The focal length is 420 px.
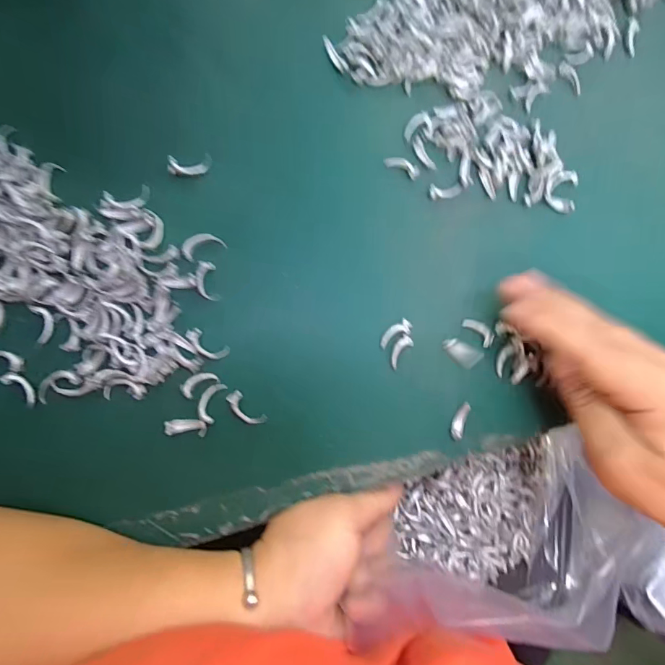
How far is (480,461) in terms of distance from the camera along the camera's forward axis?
11.84 inches

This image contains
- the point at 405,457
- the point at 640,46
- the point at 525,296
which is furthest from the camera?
the point at 640,46

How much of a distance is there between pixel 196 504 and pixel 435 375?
0.155 metres

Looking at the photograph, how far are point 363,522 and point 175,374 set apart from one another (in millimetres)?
131

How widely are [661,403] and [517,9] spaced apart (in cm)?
24.6

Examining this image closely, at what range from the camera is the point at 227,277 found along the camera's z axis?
242mm

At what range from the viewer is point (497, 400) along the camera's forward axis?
0.259 metres

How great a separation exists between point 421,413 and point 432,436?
15mm

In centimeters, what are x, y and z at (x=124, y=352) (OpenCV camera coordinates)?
(-11.2, 1.1, 22.7)

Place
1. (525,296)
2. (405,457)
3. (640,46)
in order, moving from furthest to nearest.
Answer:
(640,46), (405,457), (525,296)

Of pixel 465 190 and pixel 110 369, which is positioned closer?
pixel 110 369

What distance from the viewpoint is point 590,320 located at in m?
0.211

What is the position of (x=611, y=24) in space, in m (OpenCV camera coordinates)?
(0.183, -0.202, 0.275)

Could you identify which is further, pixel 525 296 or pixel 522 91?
pixel 522 91

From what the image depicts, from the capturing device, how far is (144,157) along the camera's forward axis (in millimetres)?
232

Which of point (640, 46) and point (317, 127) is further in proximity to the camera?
point (640, 46)

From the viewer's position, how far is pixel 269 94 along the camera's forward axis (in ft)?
0.827

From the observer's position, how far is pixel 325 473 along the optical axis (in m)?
0.245

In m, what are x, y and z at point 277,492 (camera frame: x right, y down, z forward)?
(-0.031, 0.091, 0.242)

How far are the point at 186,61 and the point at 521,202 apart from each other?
0.219 meters

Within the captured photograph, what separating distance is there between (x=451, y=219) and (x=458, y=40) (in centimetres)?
11.0

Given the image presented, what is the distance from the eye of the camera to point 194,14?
24.3 centimetres

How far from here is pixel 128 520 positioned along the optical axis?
0.765 ft
